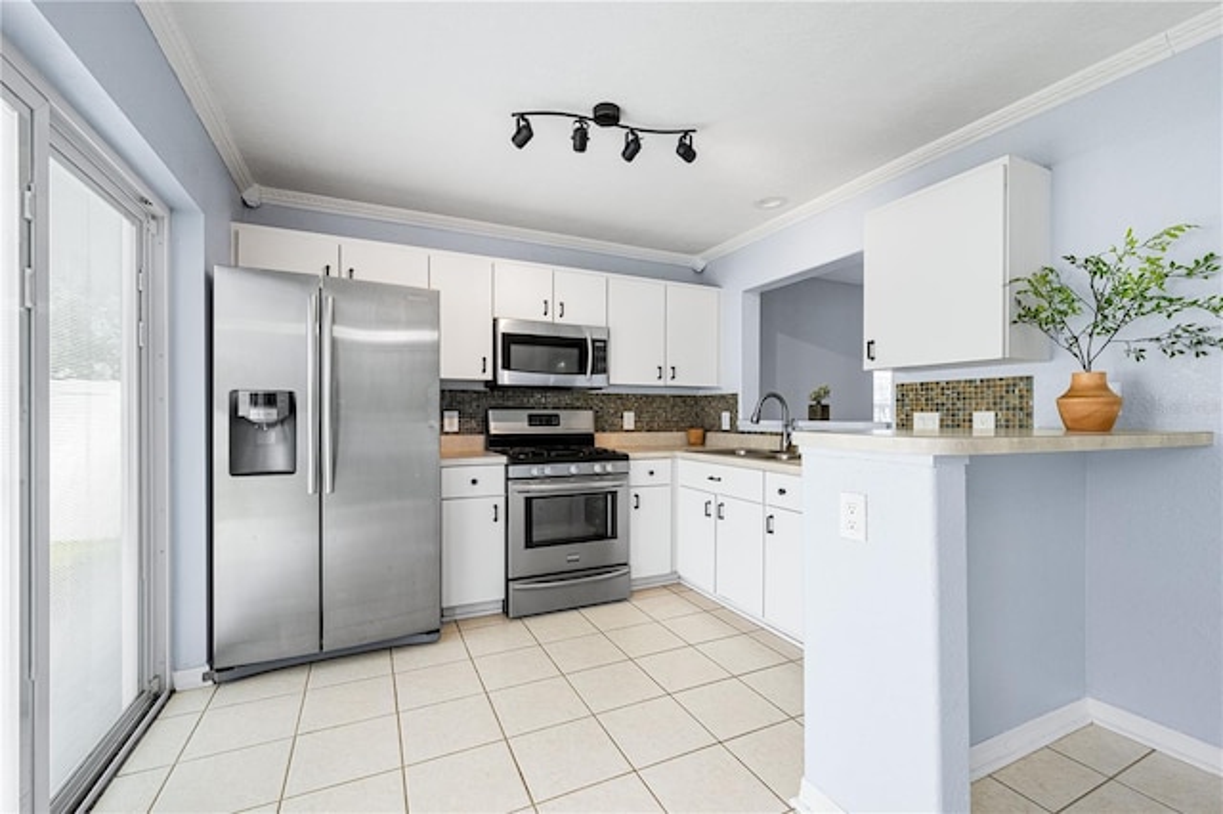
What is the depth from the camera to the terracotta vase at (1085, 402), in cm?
185.8
